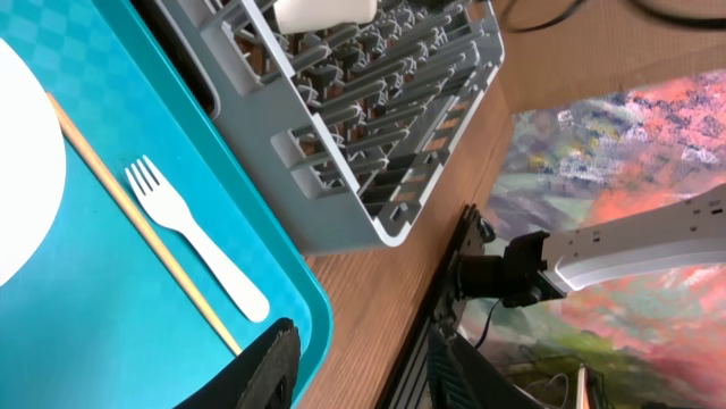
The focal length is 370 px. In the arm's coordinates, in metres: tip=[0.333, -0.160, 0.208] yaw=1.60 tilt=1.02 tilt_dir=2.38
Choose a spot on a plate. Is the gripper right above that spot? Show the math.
Plate: pixel (31, 136)
Going straight down, the gripper lands at: (106, 294)
Error right in the picture ≈ -0.050 m
Error up in the picture ≈ 0.090 m
Picture right, in the arm's axes = (cos(yaw), sin(yaw)) = (cos(1.60), sin(1.60)) = (-0.029, 1.000)
Picture up, in the arm's axes = (-sin(yaw), cos(yaw)) = (-1.000, -0.029)
Move = error right × picture right + error up × picture up = -0.050 × (-0.029, 1.000) + 0.090 × (-1.000, -0.029) = (-0.089, -0.053) m
Target = tip + move = (0.333, -0.160) + (-0.089, -0.053) = (0.244, -0.213) m
Distance to move = √((-0.089)² + (-0.053)²) = 0.104 m
Lined up (within 0.02 m)? 0.104 ≥ 0.02, so no
